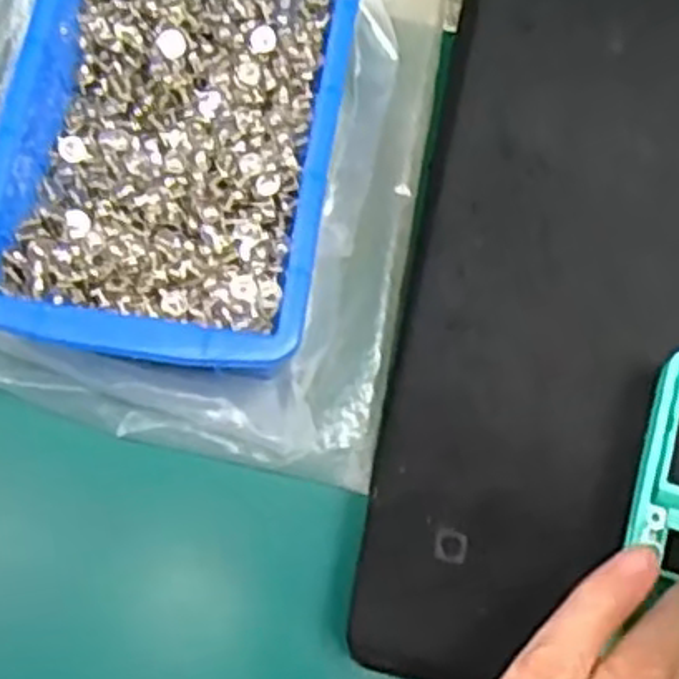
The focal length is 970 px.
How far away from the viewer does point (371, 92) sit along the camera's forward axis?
342mm

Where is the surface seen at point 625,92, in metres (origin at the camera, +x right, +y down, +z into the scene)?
(0.094, -0.082, 0.320)

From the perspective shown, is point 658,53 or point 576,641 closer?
point 576,641

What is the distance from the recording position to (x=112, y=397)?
0.975 feet

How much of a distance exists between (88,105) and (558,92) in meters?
0.154

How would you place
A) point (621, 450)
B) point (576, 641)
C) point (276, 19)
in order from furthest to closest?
point (276, 19) → point (621, 450) → point (576, 641)

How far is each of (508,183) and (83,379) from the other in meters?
0.146

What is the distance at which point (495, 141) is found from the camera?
312mm

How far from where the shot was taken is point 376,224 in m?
0.322

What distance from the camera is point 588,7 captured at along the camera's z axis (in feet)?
1.070

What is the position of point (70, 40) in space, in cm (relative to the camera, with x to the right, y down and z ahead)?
(-8.7, -9.6, 30.7)

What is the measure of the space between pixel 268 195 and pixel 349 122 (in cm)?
5.7

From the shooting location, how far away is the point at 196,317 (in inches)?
11.31

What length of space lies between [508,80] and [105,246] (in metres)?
0.142

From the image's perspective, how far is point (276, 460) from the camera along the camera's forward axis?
0.301 meters

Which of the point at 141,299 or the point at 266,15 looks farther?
the point at 266,15

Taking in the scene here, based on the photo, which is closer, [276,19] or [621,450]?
[621,450]

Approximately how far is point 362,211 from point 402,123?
0.115ft

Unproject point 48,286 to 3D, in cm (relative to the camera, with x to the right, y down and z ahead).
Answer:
(-8.5, -1.6, 28.1)

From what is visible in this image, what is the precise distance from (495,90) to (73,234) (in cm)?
14.3

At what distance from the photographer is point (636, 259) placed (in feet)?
0.987

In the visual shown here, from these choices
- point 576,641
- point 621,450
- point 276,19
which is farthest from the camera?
point 276,19

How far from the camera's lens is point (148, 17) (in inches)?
12.40
